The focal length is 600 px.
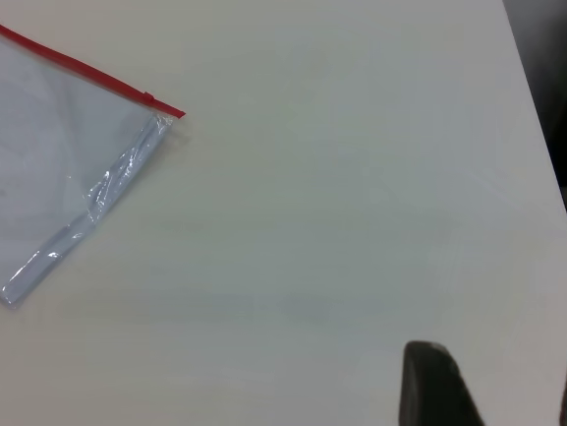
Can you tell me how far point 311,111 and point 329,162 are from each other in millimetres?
67

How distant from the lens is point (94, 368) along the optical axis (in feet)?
1.560

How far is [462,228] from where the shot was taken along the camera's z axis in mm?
548

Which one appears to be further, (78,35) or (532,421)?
(78,35)

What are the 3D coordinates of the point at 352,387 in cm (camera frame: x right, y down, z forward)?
(5.4, 13.7, 47.2)

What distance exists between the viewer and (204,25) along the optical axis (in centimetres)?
67.9

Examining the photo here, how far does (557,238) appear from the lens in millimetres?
545

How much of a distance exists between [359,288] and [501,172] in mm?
190

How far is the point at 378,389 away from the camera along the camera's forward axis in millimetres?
471

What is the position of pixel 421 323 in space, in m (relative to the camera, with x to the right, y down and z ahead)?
(0.114, 0.091, 0.499)

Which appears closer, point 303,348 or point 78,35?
point 303,348

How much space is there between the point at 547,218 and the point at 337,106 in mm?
228

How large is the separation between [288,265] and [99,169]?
206mm

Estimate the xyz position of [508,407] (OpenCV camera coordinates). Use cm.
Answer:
(17.2, 14.9, 46.5)

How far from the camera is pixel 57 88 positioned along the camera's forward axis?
62.3 centimetres

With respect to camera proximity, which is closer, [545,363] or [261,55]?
[545,363]

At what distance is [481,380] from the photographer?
18.72 inches

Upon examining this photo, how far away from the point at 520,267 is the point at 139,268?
1.090 feet

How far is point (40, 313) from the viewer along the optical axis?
49.7 cm

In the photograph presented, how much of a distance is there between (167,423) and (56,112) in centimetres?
33.5

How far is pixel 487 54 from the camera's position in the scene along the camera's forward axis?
2.180 feet
